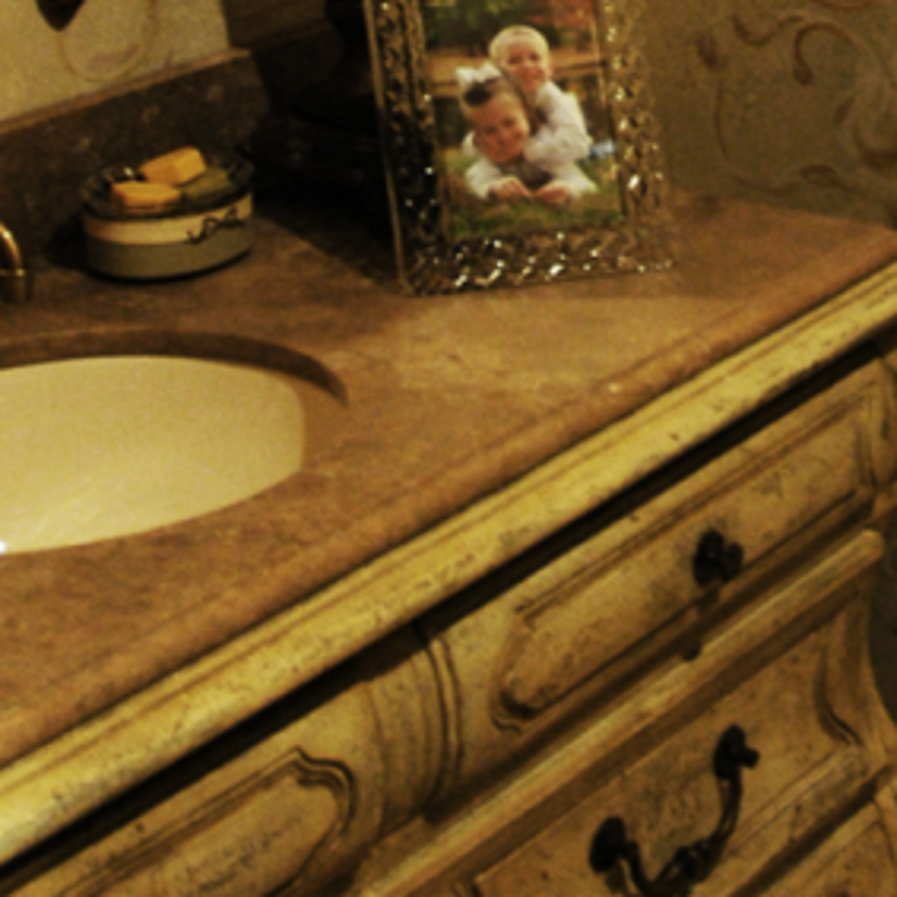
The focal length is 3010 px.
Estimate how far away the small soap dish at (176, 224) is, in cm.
194.9
